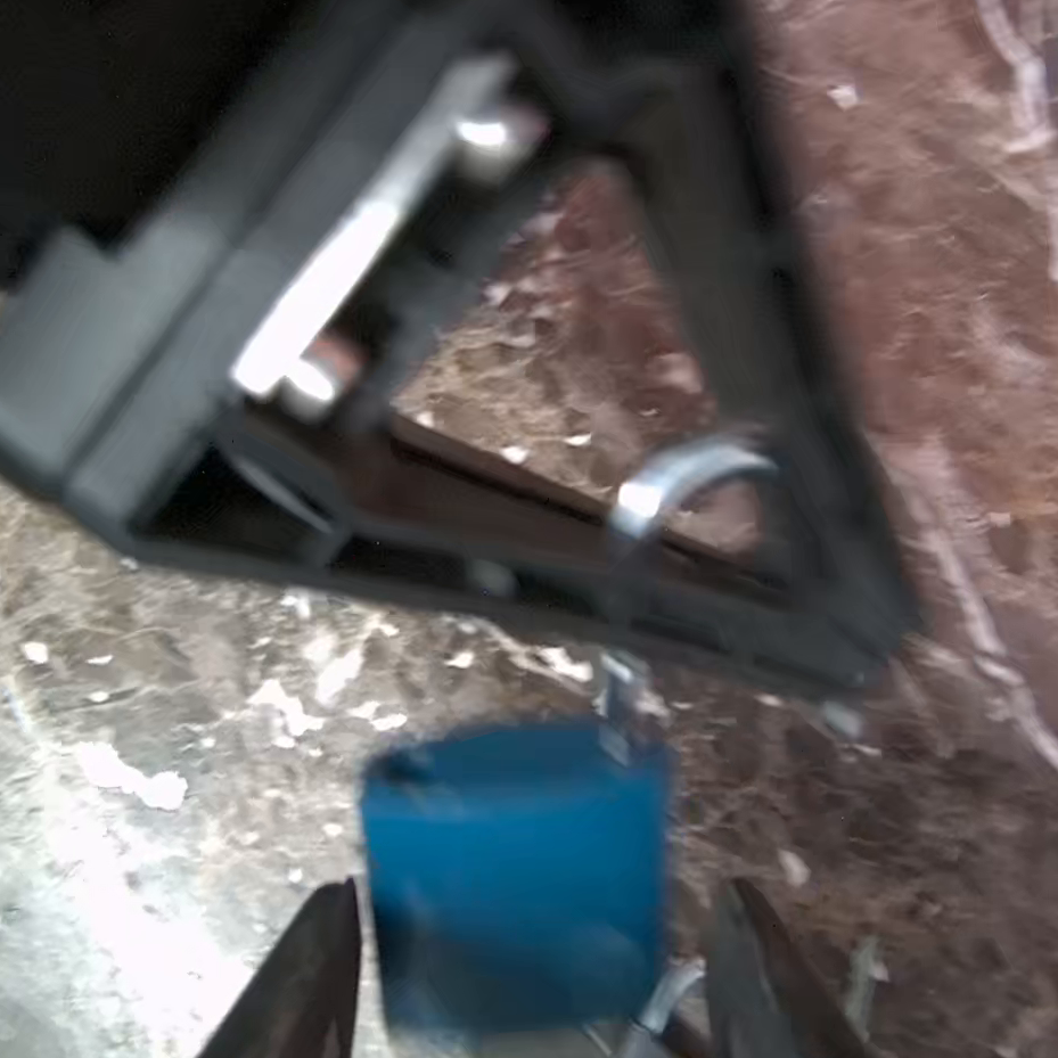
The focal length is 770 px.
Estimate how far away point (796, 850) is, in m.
0.21
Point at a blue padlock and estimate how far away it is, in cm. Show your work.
Position in the image: (509, 877)
Endpoints: (371, 896), (669, 863)
Apparent size = sqrt((669 - 371)^2 + (896 - 863)^2) = 300 px
Physical size ≈ 3.6 cm
Distance from the camera = focal length * physical size / apparent size = 770 * 3.6 / 300 = 9.2 cm
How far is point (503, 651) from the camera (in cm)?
21.9
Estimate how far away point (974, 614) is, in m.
0.23
